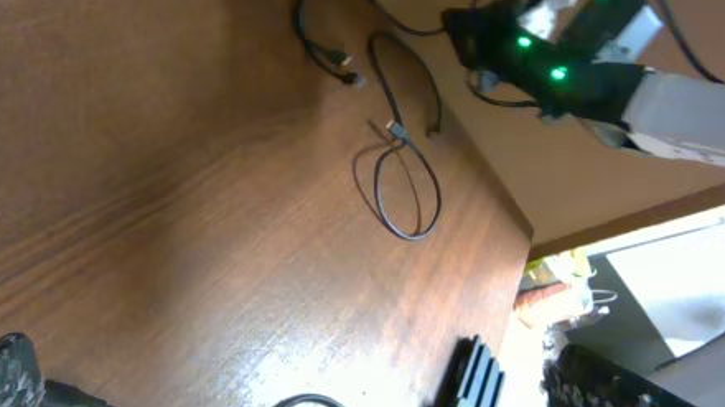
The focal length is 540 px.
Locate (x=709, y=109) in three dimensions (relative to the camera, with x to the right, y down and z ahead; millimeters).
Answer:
(264, -73, 434)

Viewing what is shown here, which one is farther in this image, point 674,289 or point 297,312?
point 674,289

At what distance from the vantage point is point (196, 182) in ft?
1.463

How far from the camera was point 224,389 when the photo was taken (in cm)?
38.9

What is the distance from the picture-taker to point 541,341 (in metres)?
2.652

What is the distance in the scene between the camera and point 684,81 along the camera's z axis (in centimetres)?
45.2

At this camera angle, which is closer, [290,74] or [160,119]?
[160,119]

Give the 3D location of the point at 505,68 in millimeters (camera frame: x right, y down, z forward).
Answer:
(152, -146, 588)

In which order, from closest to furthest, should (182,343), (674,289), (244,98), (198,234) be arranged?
(182,343) → (198,234) → (244,98) → (674,289)

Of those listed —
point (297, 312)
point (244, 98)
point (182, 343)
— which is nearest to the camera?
point (182, 343)

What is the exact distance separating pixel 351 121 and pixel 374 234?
0.499 feet

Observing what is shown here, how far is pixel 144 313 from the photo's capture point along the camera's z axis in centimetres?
36.5

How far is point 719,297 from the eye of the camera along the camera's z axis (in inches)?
94.47

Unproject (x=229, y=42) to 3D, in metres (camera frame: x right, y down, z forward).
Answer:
(-0.142, -0.172, 0.553)

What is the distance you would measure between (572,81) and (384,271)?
10.37 inches

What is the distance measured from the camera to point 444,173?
2.568 ft

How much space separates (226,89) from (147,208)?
170 mm

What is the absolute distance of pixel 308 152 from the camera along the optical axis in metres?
0.575

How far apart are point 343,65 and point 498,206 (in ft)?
1.136

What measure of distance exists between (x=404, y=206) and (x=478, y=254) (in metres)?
0.154

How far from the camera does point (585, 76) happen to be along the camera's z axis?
49.9 cm

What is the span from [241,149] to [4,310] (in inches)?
9.94

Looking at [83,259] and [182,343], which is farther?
[182,343]
